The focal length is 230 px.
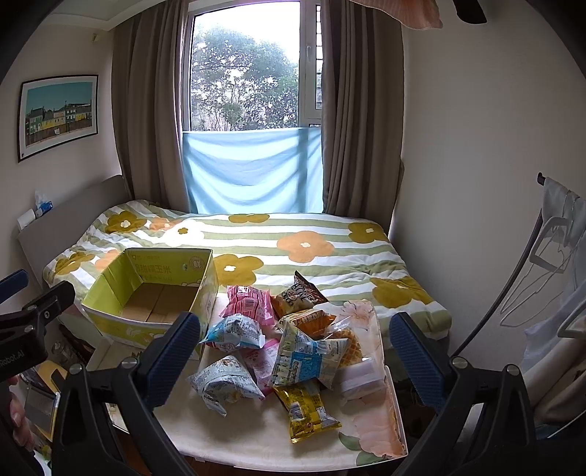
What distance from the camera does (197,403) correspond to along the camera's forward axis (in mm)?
325

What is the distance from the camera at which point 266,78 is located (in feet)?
4.23

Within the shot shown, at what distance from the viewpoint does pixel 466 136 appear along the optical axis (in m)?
0.63

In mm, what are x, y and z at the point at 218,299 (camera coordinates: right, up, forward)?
(-206, -135, 584)

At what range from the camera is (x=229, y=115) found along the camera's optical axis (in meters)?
1.43

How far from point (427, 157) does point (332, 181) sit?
2.190 feet

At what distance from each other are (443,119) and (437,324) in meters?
0.93

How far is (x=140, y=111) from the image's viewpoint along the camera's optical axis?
1.17m

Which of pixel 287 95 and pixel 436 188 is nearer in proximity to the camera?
pixel 436 188

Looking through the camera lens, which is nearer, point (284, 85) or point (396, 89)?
point (396, 89)

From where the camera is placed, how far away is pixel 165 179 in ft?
4.94

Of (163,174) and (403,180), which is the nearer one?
(403,180)

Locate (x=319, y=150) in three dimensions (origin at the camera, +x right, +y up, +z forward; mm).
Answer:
(196, 732, 1527)

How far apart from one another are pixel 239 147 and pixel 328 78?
817mm

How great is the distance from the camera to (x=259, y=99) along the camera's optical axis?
54.16 inches

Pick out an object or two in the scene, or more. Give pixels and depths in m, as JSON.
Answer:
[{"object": "pale blue packet", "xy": [223, 383], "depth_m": 0.313}]

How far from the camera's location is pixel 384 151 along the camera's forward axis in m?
1.31

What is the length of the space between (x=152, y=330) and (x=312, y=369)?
0.991ft
